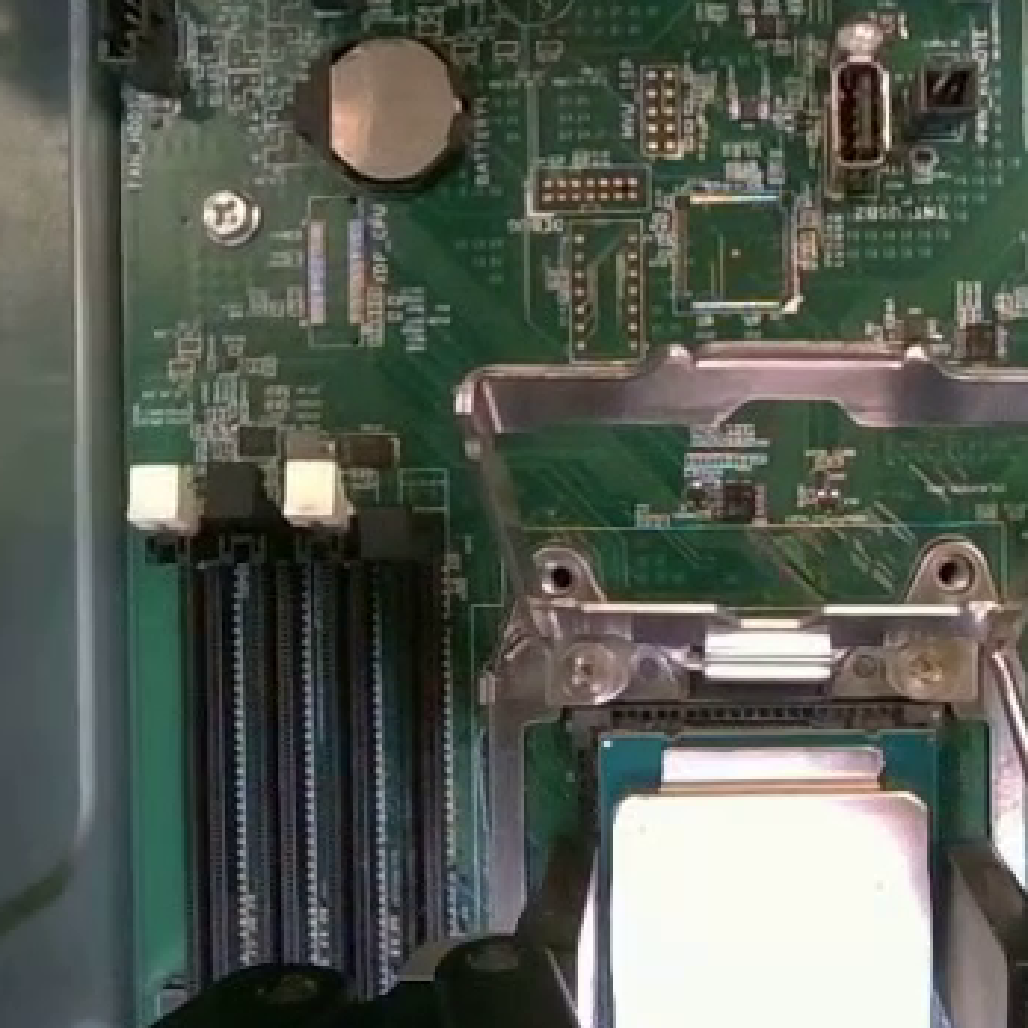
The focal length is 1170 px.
Question: Hey, how wide's the coin battery?
Answer: About 23mm

Question: Say which is nearer to the lens: the cpu or the coin battery.
Answer: The cpu

Question: How distant is the cpu at (765, 922) from the coin battery at (389, 105)?
Answer: About 121mm

